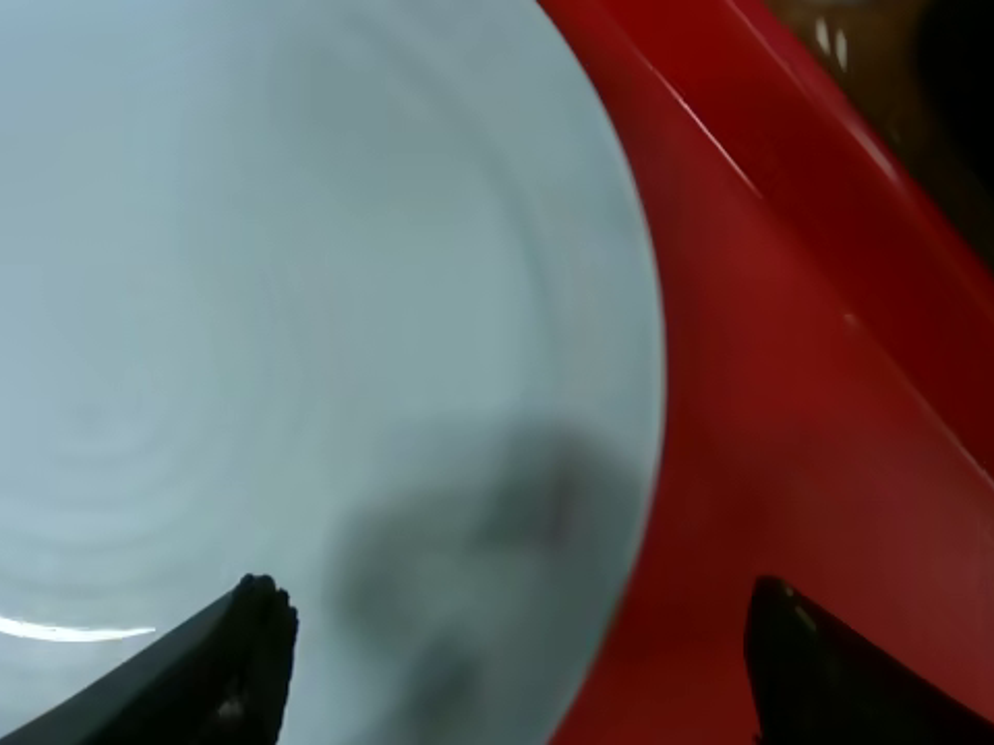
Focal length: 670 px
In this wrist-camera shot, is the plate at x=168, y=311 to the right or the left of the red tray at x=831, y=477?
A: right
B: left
B
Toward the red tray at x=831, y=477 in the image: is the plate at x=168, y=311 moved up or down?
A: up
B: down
B
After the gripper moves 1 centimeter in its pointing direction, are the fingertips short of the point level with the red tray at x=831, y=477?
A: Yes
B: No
A
